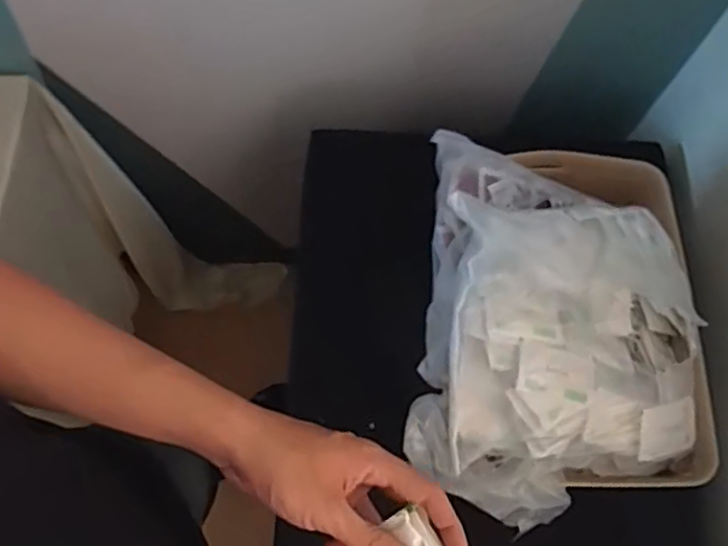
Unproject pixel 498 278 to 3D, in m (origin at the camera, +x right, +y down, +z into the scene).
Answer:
(0.122, 0.005, 0.608)

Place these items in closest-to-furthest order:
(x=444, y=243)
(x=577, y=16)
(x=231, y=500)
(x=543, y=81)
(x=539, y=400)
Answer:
(x=539, y=400)
(x=444, y=243)
(x=577, y=16)
(x=543, y=81)
(x=231, y=500)

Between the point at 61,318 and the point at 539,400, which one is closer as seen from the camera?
the point at 61,318

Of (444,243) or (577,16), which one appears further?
(577,16)

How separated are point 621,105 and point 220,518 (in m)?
1.070

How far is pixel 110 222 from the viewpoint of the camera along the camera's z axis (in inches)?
51.87

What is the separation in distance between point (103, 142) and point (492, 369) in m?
0.819

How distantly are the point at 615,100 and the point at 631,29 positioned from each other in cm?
11.9

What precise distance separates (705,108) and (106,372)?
2.567ft

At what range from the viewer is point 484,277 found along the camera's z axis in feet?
1.993

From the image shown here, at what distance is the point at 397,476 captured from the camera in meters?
0.451

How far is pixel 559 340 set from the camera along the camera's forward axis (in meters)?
0.607

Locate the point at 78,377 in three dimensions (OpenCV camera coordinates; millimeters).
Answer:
(-192, 70, 431)

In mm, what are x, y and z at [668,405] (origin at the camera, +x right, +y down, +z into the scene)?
(273, 119, 611)

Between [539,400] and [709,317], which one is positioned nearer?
[539,400]

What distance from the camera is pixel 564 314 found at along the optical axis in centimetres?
61.2

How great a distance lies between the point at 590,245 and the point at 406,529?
0.322 meters

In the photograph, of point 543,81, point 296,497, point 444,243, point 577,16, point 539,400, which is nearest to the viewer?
point 296,497

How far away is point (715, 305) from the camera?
86.0 centimetres

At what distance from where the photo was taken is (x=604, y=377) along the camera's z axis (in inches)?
24.04

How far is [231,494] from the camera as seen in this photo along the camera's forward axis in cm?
133.4

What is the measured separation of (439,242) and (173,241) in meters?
0.893

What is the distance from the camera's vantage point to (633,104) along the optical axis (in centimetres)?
93.5
